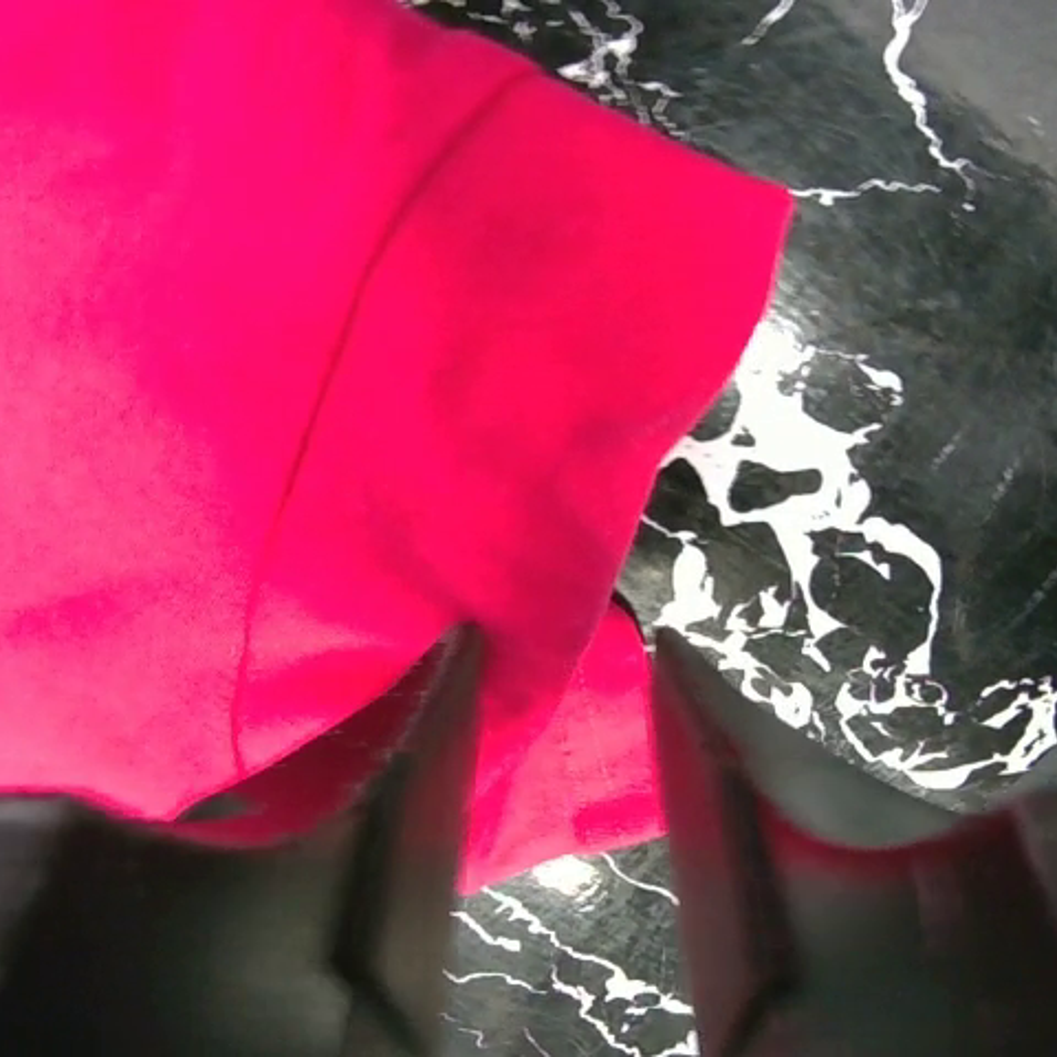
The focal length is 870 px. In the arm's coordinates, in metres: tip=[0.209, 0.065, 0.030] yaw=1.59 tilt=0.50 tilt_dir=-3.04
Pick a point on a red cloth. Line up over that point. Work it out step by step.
Red cloth: pixel (296, 335)
Where the gripper would land: (564, 632)
Error right in the picture ≈ -0.041 m
Error up in the picture ≈ 0.054 m
Picture right, in the arm's axes = (cos(yaw), sin(yaw)) = (cos(1.59), sin(1.59)) = (-0.019, 1.000)
Picture up, in the arm's axes = (-sin(yaw), cos(yaw)) = (-1.000, -0.019)
Move = error right × picture right + error up × picture up = -0.041 × (-0.019, 1.000) + 0.054 × (-1.000, -0.019) = (-0.053, -0.042) m
Goal = tip + move = (0.209, 0.065) + (-0.053, -0.042) = (0.156, 0.023) m
Distance to move = √((-0.053)² + (-0.042)²) = 0.068 m
Already lined up (within 0.02 m)? 0.068 ≥ 0.02, so no
